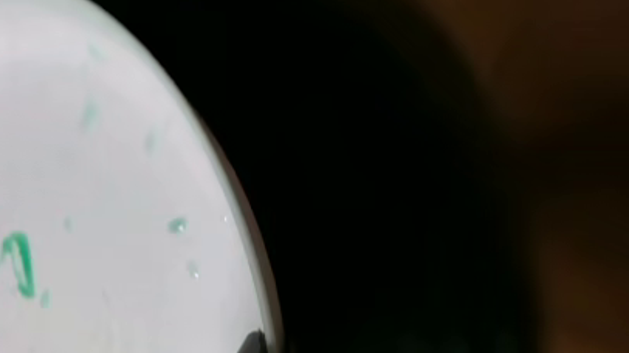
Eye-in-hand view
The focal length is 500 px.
The camera sees the spot at (510, 254) at a depth of 16 centimeters.
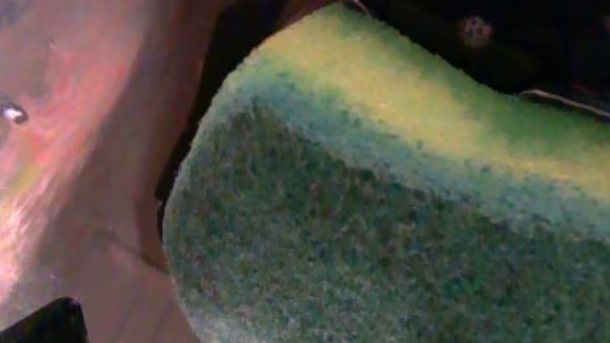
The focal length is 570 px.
The camera sees the spot at (30, 249) at a depth of 11 centimeters.
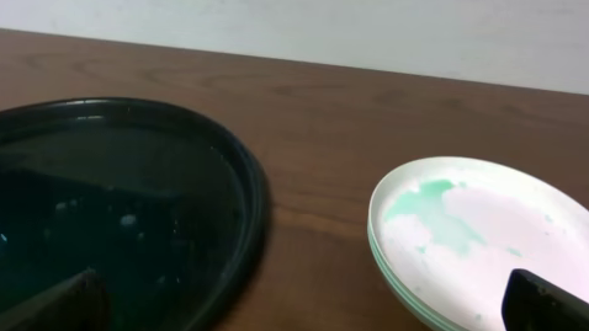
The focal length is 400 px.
The camera sees the spot at (49, 149) at a depth of 40 centimeters.
